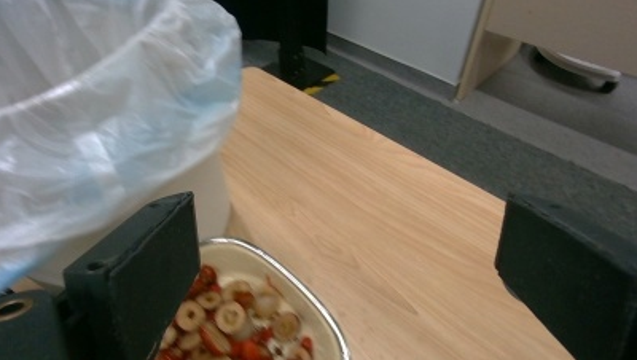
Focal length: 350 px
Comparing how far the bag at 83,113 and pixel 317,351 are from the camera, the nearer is the bag at 83,113.
